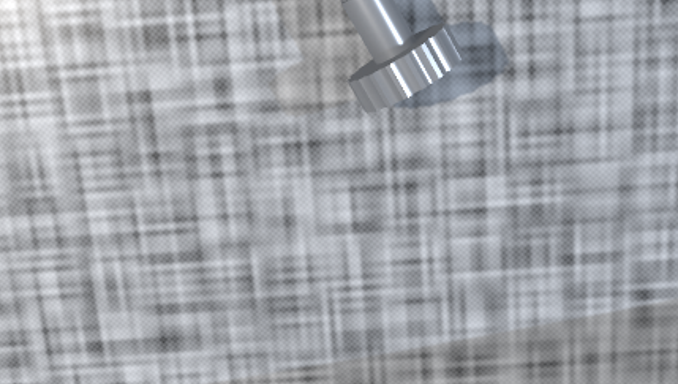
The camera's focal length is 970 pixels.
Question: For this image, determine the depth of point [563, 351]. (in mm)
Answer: The depth is 377 mm.

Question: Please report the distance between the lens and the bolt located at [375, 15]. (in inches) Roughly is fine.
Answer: Depth: 13 in.

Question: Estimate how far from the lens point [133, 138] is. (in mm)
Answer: Around 356 mm.

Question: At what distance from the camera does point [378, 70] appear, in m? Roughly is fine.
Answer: Roughly 0.31 m from the viewpoint.

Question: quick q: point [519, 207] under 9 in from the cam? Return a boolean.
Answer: false

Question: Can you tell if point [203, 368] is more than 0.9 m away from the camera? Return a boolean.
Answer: false

